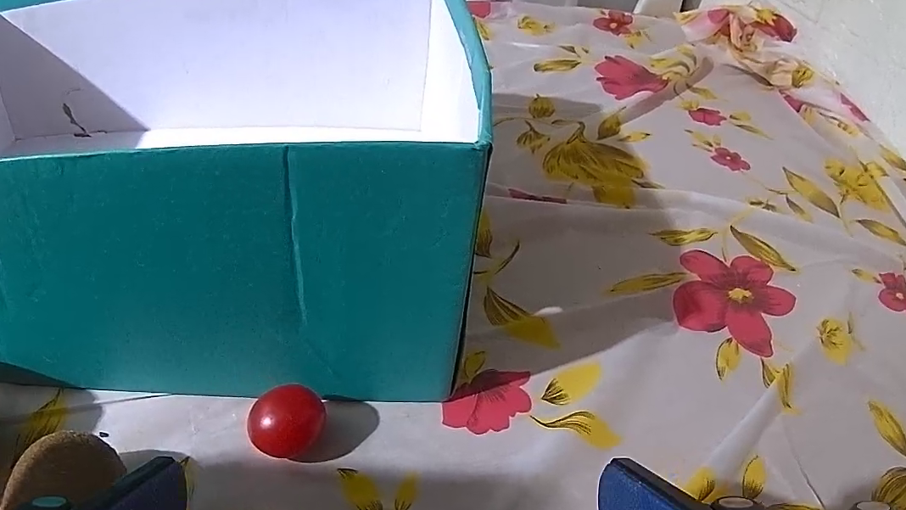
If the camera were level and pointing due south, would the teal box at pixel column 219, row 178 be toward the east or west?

East.

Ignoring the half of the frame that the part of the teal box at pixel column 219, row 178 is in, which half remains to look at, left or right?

Right.

